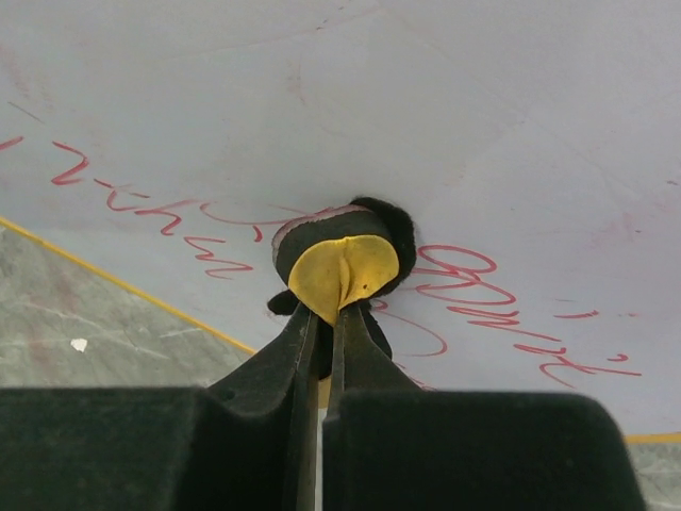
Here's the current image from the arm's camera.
What depth would a depth sensor at the camera report for the point at (398,201)?
approximately 13.3 cm

Could you estimate how far the point at (80,25) is from the camera?
approximately 11.7 cm

I want to know how far the point at (80,25) is from the point at (59,150).
approximately 6.2 cm

